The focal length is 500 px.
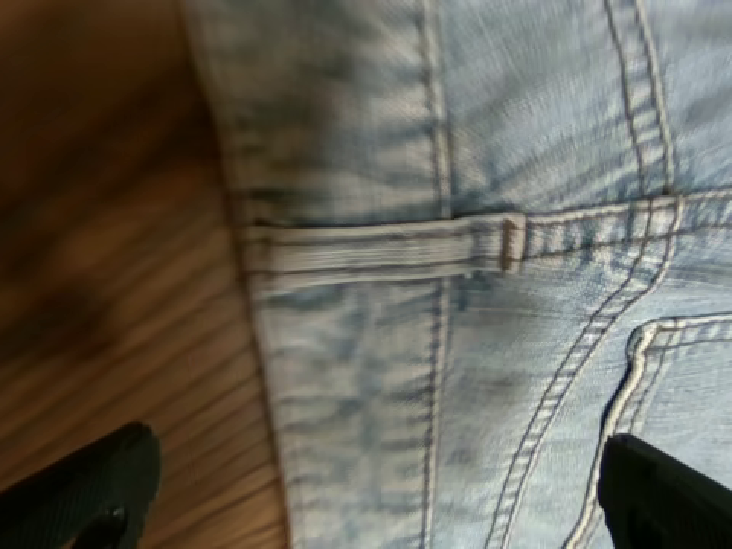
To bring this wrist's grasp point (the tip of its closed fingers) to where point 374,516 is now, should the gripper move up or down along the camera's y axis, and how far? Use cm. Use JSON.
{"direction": "down", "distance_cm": 4.1}

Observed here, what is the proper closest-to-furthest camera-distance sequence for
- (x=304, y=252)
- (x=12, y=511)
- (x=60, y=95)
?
(x=12, y=511) → (x=60, y=95) → (x=304, y=252)

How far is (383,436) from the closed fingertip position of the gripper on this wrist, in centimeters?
4.6

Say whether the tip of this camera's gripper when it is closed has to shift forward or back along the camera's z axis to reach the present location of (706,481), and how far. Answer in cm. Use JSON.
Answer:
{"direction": "back", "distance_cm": 2.5}

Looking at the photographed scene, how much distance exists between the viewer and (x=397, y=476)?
14.8 cm

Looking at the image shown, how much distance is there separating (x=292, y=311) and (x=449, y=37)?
68mm

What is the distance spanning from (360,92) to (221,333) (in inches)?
2.42

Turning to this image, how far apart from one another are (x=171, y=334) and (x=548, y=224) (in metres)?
0.094

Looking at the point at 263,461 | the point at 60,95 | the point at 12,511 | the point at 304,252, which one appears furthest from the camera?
the point at 263,461

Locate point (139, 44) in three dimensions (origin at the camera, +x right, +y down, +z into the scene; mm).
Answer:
(-40, -41, 88)

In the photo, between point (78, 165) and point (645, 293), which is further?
point (645, 293)

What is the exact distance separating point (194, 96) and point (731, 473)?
0.232 metres

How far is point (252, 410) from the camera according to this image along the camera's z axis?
0.126m

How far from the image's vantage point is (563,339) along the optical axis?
14.0 centimetres

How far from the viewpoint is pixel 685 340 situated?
152 millimetres

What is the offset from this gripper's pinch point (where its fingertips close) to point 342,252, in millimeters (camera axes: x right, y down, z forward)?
(-8, -39, 18)

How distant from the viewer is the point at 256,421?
0.419 ft

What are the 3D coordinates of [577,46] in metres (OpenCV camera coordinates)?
(0.046, -0.050, 0.106)

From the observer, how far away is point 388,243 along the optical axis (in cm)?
11.5

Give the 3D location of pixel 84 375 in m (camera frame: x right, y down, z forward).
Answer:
(-0.063, 0.023, 0.112)

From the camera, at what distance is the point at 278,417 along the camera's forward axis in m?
0.129

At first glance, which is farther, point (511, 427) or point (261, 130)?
point (511, 427)

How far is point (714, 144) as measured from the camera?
0.407ft

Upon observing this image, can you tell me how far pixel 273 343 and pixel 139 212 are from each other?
1.64 inches

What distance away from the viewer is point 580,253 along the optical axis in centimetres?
12.9

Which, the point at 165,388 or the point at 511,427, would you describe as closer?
the point at 165,388

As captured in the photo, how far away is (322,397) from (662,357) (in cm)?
10.8
